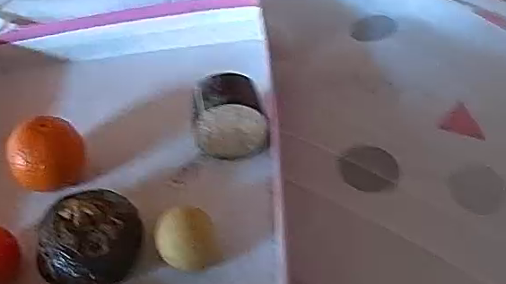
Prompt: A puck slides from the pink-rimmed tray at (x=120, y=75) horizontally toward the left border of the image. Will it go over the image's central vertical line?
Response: no

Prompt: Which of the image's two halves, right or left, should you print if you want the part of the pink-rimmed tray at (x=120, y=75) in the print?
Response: left

